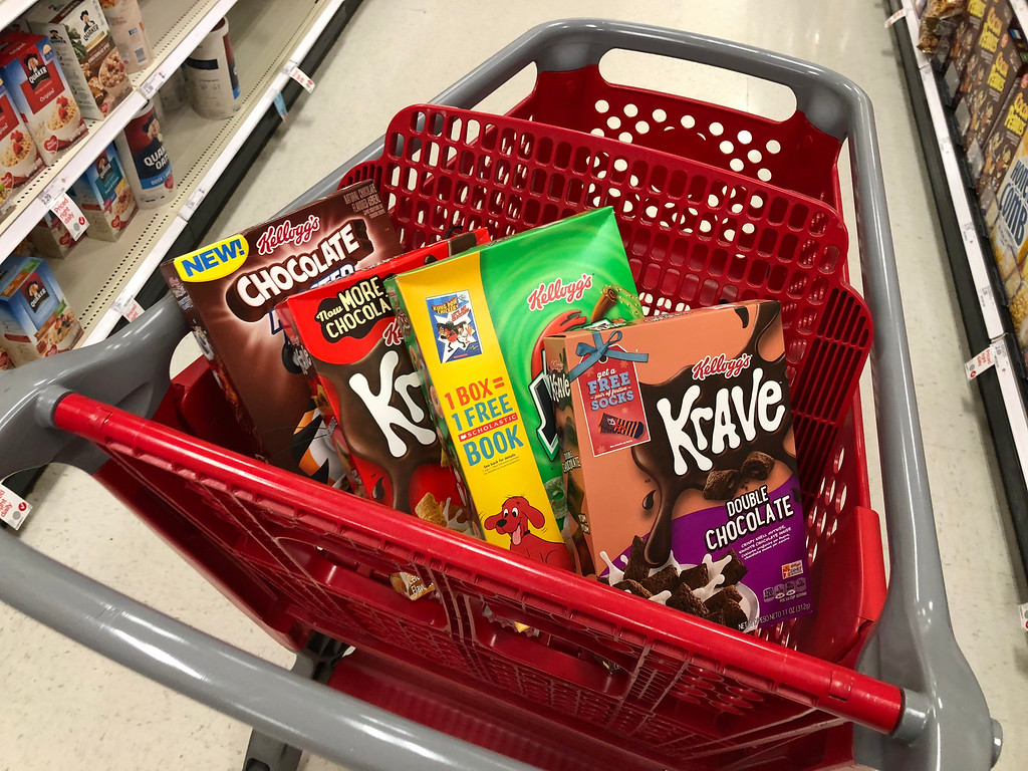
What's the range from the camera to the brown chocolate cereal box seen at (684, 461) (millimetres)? 958 millimetres from the camera.
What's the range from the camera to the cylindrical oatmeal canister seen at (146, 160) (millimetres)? 2064 millimetres from the camera.
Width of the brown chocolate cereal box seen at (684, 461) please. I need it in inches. Approximately 8.4 inches.
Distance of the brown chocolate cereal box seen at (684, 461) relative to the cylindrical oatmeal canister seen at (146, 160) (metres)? It comes to 1.491 metres.
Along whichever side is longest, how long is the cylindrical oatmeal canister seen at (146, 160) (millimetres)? My estimate is 188 millimetres.
